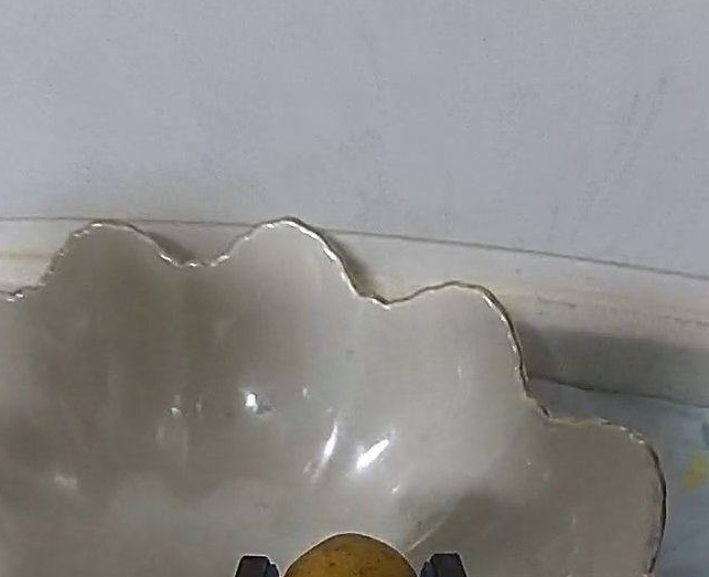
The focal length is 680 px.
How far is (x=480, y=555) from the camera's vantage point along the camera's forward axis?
0.173 metres

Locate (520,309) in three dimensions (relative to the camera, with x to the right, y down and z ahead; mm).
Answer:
(55, 6, 221)

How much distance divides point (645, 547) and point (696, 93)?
0.120 m

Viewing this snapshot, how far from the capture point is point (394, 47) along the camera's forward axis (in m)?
0.174

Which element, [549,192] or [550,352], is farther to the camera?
[550,352]

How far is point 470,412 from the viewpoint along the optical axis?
0.601 feet

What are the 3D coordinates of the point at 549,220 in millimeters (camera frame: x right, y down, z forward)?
(61, -22, 208)

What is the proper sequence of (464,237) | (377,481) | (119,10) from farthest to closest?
(464,237) → (377,481) → (119,10)

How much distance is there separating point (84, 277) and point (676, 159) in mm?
187

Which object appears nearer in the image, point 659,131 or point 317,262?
point 659,131

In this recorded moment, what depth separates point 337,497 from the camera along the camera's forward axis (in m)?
0.199

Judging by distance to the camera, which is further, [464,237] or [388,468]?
[464,237]

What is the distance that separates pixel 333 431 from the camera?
0.665 ft

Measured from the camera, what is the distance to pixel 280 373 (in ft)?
0.685

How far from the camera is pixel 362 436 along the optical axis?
0.199 metres

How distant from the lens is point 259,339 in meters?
0.210

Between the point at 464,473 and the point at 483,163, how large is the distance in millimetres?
90

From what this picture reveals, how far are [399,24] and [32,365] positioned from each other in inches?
6.15

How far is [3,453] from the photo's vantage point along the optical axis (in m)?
0.205

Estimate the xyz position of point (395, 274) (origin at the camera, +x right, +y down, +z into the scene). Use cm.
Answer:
(1.3, -0.5, 22.6)

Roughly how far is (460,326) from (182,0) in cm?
11.9

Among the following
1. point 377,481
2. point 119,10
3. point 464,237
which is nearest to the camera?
point 119,10

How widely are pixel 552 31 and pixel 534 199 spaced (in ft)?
0.185
